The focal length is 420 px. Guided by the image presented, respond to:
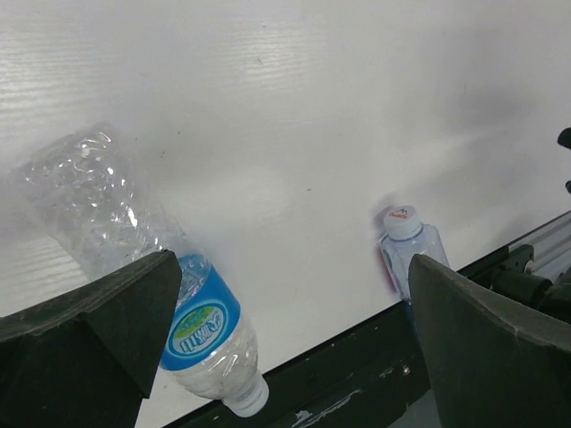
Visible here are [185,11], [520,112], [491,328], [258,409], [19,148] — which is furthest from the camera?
[520,112]

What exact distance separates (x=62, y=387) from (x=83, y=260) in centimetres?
19.8

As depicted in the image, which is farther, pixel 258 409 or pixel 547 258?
pixel 547 258

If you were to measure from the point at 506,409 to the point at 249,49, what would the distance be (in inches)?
11.30

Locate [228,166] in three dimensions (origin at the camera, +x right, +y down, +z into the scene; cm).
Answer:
(-4.1, -3.5, 30.9)

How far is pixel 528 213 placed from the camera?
1.891ft

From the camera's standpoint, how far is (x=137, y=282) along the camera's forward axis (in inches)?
4.56

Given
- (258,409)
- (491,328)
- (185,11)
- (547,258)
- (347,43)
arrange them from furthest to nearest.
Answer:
(547,258), (347,43), (258,409), (185,11), (491,328)

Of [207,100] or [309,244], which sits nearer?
[207,100]

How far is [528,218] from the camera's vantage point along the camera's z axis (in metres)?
0.579

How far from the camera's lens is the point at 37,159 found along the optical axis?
0.795 feet

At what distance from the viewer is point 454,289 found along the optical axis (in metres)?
0.102

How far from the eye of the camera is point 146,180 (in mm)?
277

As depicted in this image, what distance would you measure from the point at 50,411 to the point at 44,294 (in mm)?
202

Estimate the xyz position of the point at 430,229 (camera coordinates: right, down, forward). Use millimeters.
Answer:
(137, 14, 384)

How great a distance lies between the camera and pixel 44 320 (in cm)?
8.7

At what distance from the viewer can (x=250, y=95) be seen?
1.017 feet

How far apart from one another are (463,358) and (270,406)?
0.302 metres

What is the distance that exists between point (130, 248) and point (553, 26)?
0.604 metres

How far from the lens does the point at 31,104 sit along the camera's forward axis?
9.34 inches

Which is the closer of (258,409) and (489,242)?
(258,409)

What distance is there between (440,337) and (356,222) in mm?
280

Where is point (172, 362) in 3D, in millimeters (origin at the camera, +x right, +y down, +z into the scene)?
(-66, 87, 247)
